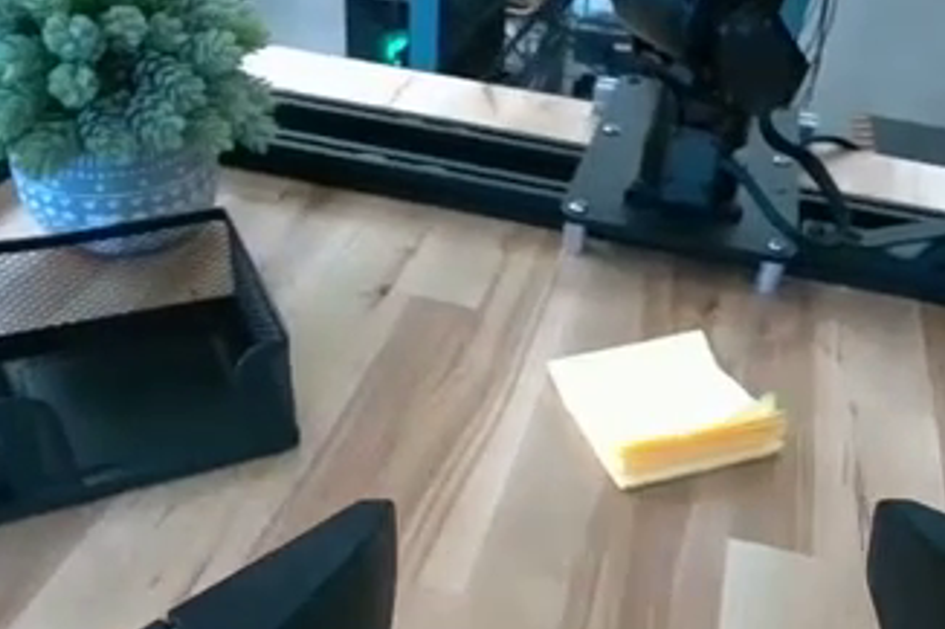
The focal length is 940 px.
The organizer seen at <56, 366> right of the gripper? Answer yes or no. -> No
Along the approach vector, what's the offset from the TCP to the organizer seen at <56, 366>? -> 27.8 cm more.
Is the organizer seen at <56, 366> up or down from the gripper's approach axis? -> Move down.
